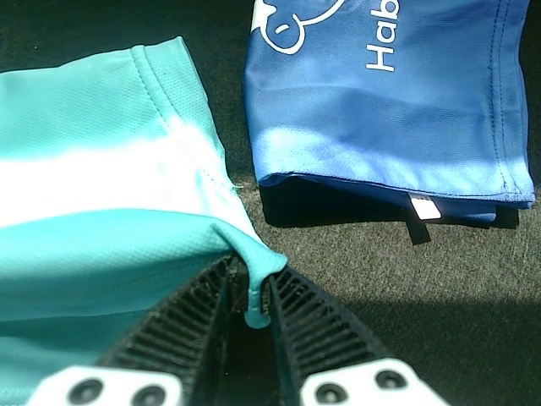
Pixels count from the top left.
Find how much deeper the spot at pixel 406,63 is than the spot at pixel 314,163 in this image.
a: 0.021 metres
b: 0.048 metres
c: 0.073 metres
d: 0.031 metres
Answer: b
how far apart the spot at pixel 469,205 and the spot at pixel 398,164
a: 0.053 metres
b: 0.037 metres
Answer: a
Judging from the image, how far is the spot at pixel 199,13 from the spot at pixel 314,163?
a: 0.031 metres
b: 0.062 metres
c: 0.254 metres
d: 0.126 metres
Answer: d
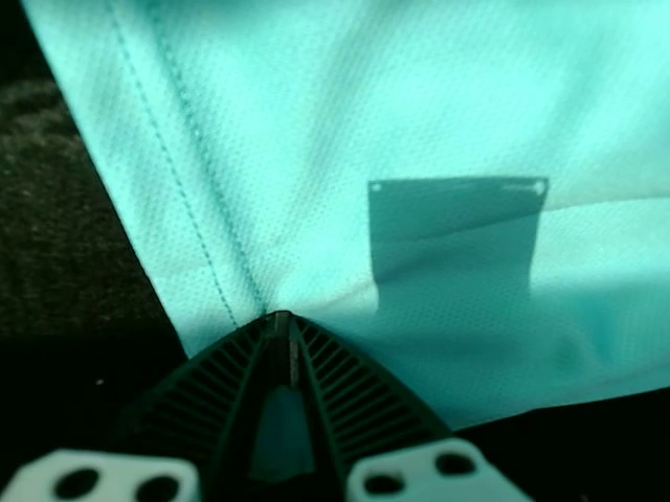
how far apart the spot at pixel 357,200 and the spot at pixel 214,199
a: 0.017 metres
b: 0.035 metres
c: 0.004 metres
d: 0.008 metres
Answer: b
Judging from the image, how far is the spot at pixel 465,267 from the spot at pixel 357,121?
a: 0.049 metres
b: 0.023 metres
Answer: a
